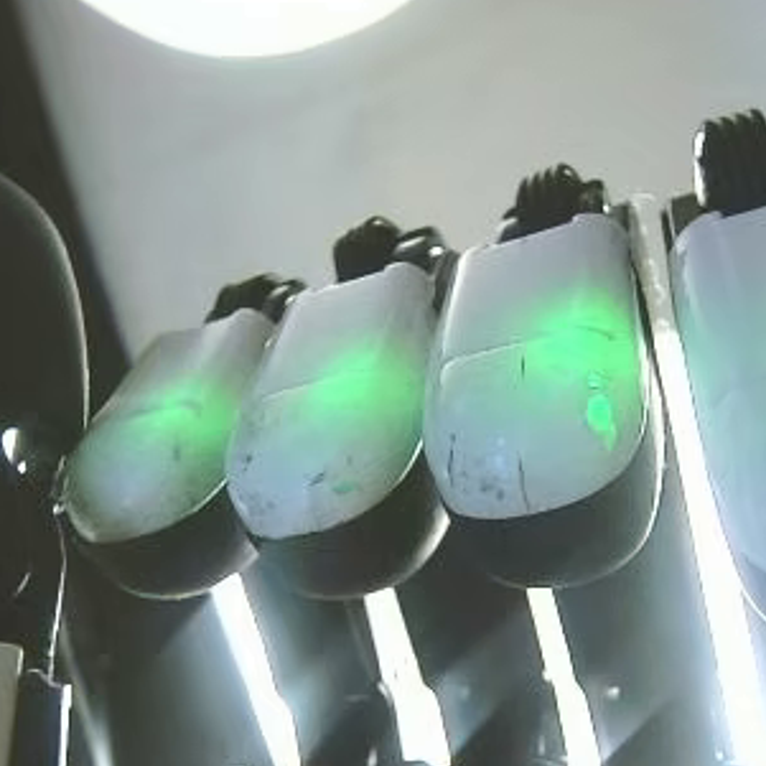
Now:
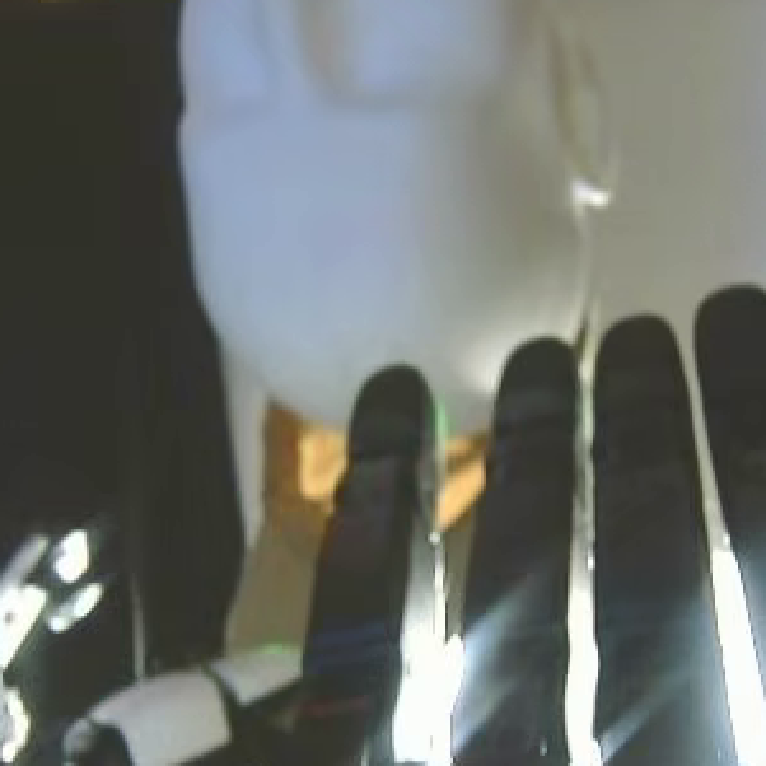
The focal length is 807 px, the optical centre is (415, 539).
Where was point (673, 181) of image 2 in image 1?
out of view
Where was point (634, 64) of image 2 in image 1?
out of view
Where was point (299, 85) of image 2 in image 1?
out of view
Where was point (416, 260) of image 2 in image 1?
out of view
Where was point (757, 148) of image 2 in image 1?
out of view
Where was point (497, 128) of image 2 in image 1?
out of view
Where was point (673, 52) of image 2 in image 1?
out of view
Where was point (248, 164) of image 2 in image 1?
out of view
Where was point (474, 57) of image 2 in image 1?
out of view
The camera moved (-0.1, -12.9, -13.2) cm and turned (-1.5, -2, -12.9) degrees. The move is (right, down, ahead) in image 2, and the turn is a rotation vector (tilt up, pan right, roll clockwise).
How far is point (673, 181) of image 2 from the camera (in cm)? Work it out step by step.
Same point in image 1: out of view, so can't triangulate
Estimated depth ≈ 53.2 cm
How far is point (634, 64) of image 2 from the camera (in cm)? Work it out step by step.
Same point in image 1: out of view, so can't triangulate
Estimated depth ≈ 50.7 cm
